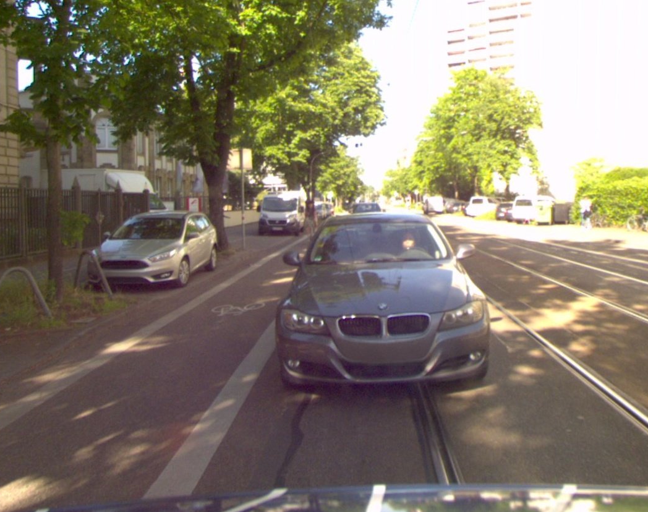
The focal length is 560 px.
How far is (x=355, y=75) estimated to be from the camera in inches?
1580

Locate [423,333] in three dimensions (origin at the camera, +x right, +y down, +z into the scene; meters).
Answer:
(0.76, 0.56, 4.12)

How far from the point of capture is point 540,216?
31.2 m

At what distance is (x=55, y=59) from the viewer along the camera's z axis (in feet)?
24.9

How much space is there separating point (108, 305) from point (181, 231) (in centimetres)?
326

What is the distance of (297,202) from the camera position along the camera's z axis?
30.5 m

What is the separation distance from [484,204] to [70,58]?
43318 mm

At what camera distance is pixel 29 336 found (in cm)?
769

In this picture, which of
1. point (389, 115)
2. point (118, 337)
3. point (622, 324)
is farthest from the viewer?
point (389, 115)

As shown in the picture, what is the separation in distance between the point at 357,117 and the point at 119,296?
40933mm

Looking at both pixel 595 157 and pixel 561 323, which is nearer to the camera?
pixel 561 323

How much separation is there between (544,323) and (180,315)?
5.64m

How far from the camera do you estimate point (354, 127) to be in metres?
41.9

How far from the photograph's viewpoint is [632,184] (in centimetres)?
2316

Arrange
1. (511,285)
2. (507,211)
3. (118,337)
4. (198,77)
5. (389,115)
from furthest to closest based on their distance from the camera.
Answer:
(389,115) > (507,211) > (198,77) > (511,285) > (118,337)

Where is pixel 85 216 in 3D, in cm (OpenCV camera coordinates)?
(-719, -132, 1826)

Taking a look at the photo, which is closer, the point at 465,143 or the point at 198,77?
the point at 198,77

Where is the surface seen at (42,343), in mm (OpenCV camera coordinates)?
(-3379, 1036, 7500)

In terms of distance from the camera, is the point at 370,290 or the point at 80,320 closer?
the point at 370,290

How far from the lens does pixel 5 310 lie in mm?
8374

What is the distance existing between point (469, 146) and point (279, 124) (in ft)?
65.3

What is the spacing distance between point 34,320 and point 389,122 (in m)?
35.6

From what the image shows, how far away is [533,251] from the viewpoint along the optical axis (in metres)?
16.8
